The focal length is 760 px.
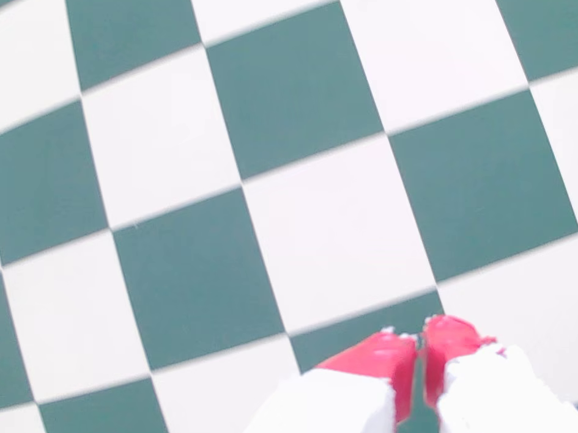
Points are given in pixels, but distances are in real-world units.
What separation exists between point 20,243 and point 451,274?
4.49 inches

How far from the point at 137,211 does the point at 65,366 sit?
46mm

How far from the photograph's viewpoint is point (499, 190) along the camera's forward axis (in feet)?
0.571

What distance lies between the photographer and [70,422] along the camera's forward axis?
18.5 cm

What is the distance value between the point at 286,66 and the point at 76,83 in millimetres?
59

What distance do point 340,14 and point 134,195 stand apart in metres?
0.070

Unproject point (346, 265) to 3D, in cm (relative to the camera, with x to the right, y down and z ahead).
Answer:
(1.3, 1.2, 17.8)

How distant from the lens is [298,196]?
18.2 centimetres

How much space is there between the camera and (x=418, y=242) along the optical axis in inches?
6.93

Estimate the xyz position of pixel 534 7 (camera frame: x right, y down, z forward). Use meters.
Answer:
(0.061, -0.053, 0.177)

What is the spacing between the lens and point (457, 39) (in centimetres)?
18.0

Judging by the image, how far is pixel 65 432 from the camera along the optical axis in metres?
0.185

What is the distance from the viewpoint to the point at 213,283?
18.4 centimetres

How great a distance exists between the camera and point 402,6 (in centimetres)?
18.3

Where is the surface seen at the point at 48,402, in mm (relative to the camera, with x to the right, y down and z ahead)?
(-66, 50, 187)

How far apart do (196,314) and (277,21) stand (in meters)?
0.077

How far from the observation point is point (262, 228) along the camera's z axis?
18.3cm
